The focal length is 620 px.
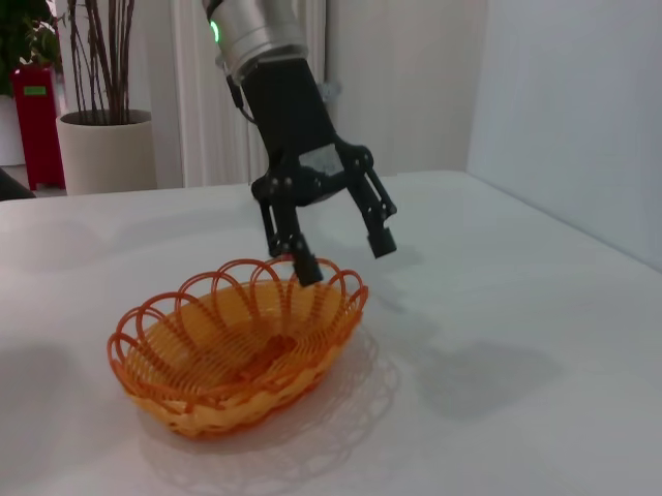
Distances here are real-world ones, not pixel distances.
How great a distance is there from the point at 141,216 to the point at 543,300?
16.10 inches

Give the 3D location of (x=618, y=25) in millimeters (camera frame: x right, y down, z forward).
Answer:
(258, -207, 582)

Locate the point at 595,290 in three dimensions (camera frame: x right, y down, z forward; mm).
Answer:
(209, 34, 513)

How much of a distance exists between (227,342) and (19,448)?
129 millimetres

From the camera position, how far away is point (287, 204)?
1.134 ft

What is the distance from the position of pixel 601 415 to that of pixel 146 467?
24.9cm

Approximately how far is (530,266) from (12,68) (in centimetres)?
248.2

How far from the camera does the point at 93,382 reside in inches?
14.87

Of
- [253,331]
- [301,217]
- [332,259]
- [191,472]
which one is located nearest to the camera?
[191,472]

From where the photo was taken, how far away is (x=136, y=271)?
0.528 meters

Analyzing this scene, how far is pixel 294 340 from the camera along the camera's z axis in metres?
0.407

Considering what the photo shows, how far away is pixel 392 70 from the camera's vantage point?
132.0cm

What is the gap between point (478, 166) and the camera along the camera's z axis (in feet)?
2.726

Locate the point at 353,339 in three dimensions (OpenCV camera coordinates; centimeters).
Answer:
(1.1, 6.3, 43.4)

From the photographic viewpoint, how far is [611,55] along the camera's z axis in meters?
0.592

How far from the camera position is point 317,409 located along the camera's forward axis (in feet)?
1.171

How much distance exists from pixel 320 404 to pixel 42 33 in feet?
8.360

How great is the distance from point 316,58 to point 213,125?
1.083ft

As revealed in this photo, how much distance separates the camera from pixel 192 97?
1638 mm

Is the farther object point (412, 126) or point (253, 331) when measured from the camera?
point (412, 126)

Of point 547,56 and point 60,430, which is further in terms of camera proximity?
point 547,56

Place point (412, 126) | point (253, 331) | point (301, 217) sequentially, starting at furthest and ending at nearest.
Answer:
point (412, 126) → point (301, 217) → point (253, 331)
